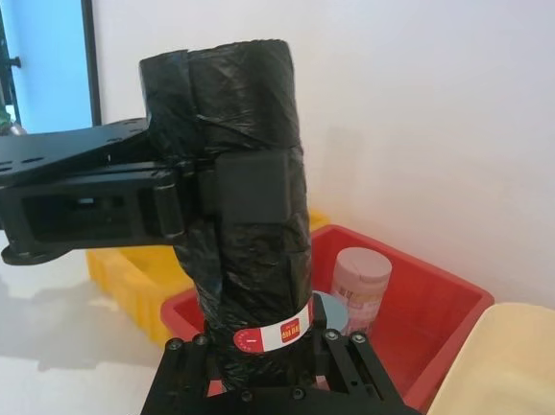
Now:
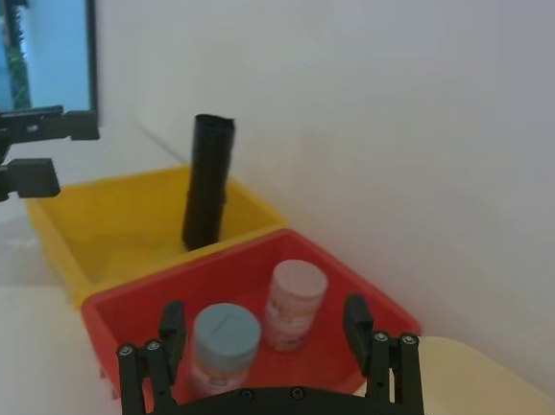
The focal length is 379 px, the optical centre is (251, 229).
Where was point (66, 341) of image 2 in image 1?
[136, 357]
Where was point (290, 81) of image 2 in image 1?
[310, 88]
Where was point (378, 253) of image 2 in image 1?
[423, 237]
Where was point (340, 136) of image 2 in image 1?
[369, 131]
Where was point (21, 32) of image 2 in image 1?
[12, 91]
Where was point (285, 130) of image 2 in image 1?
[310, 135]
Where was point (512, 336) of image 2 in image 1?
out of view
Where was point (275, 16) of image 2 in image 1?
[289, 30]
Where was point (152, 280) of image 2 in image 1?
hidden
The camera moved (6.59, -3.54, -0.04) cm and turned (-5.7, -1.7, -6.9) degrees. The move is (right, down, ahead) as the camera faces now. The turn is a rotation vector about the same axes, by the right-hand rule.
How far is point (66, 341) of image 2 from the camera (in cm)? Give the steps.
In image 1: (136, 357)
Lens distortion: small
With the camera's turn undone = (136, 357) rotated by (5.7, 1.7, 6.9) degrees = (139, 302)
Shift in x = 139 - 66 = 73 px
Pixels from centre = 139 - 251 = -112 px
Depth = (focal length * move right - pixels from centre * move ahead) / shift = (379 * 6.59 - (-112) * (-0.04)) / 73 = (2497.61 - 4.48) / 73 = 2493.13 / 73 = 34.2 cm
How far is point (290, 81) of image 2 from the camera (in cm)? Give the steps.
In image 1: (310, 88)
Lens distortion: small
With the camera's turn undone = (310, 88) rotated by (5.7, 1.7, 6.9) degrees = (344, 52)
Shift in x = 344 - 290 = 54 px
Pixels from centre = 344 - 251 = 93 px
Depth = (focal length * move right - pixels from centre * move ahead) / shift = (379 * 6.59 - 93 * (-0.04)) / 54 = (2497.61 - (-3.72)) / 54 = 2501.33 / 54 = 46.3 cm
